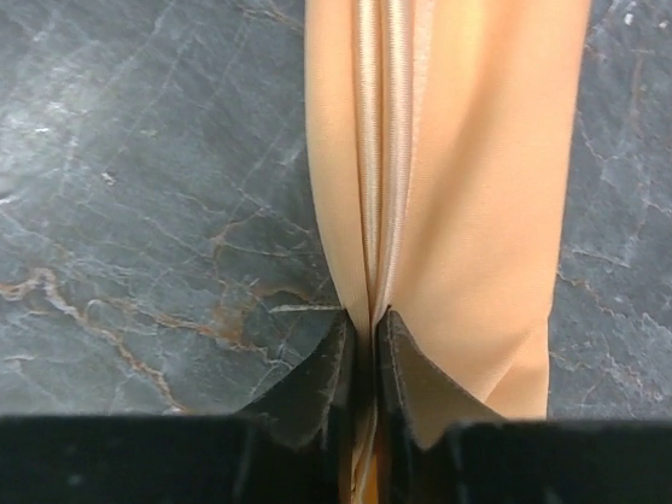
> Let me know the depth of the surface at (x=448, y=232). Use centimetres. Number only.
15.7
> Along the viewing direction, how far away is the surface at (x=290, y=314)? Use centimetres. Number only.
15.0
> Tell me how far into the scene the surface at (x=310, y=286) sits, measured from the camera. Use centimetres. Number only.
15.0
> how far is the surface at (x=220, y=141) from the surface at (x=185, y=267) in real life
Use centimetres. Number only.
3.4
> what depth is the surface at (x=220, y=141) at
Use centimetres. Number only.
13.9
